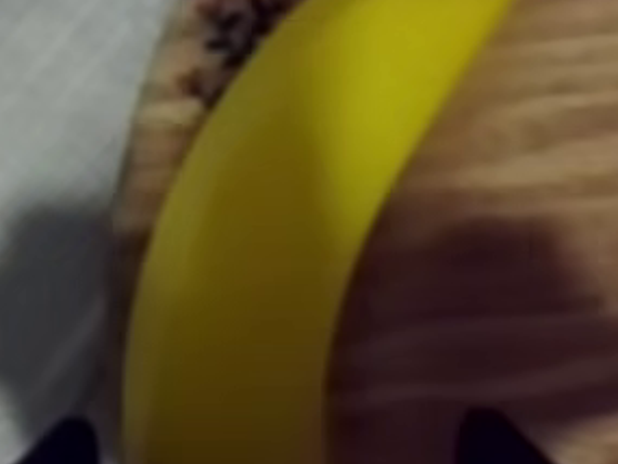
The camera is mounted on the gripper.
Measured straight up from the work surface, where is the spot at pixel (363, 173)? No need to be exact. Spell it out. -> four centimetres
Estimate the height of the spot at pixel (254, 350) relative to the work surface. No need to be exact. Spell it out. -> four centimetres
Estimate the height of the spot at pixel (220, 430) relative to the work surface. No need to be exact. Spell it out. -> four centimetres
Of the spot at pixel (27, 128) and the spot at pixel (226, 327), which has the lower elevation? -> the spot at pixel (27, 128)
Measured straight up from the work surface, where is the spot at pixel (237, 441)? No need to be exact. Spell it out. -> four centimetres
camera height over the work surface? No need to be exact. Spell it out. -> fifteen centimetres
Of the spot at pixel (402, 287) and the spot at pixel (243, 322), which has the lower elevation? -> the spot at pixel (402, 287)
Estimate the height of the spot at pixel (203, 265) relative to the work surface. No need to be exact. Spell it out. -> four centimetres
